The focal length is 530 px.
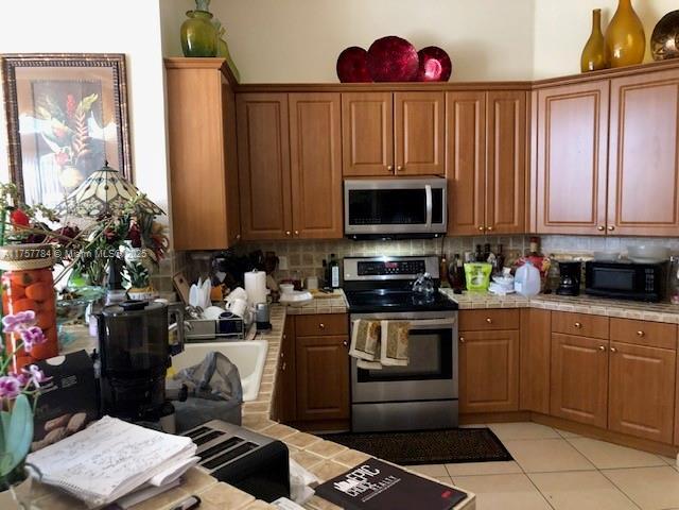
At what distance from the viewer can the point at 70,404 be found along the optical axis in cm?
115

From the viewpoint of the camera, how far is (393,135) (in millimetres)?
3637

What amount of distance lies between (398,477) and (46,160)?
97.9 inches

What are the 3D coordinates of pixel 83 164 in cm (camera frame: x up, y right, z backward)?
(47, -133, -275)

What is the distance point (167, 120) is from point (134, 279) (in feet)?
3.21

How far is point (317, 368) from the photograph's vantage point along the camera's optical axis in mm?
3426

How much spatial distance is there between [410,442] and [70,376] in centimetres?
253

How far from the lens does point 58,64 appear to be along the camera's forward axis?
270cm

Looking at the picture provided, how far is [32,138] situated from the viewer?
8.94 feet

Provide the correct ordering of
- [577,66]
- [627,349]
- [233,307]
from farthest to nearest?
1. [577,66]
2. [627,349]
3. [233,307]

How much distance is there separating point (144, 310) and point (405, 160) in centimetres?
271

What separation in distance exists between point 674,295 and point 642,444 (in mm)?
937

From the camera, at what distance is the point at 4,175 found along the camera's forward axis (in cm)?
276

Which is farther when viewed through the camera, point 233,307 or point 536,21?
point 536,21

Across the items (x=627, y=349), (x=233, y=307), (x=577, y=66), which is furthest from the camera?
(x=577, y=66)

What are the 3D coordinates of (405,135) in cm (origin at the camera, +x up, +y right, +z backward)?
(82, 45, -364)

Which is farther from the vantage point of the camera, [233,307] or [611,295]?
[611,295]

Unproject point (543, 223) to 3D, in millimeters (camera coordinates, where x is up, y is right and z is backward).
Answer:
(215, 1403, -3654)

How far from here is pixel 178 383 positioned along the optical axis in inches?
56.0

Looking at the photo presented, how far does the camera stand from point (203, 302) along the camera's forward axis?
8.86 feet

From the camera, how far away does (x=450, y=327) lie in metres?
3.41

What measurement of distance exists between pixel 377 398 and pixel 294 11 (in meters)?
2.75
